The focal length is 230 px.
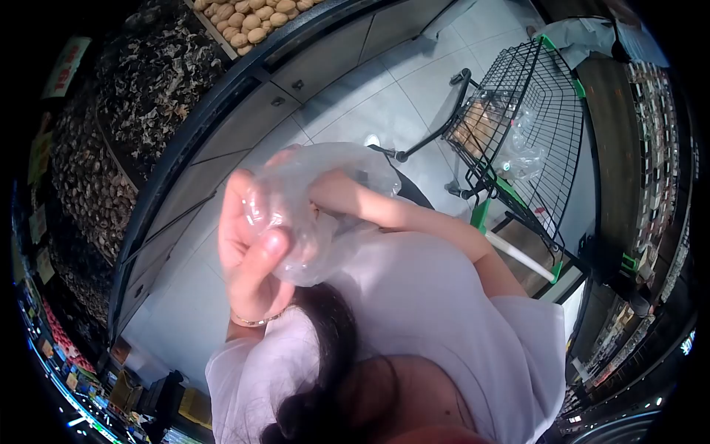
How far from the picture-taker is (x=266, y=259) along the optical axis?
11.9 centimetres

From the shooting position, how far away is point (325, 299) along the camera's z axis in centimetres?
16.8

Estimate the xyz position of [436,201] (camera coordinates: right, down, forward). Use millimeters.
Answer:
(480, -176, 1345)

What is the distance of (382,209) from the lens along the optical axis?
0.860 feet

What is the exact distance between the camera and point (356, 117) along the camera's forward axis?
112.0 centimetres

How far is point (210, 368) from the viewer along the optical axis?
206 mm

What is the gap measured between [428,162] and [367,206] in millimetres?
1138

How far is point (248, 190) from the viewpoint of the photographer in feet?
0.369

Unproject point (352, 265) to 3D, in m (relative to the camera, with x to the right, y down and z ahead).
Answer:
(-0.006, 0.032, 0.209)

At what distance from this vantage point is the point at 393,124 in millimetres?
1145

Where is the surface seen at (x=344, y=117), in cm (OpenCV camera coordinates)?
(-7.9, -60.3, 111.7)

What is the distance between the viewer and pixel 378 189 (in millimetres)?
307

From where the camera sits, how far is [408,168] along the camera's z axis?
4.059 ft
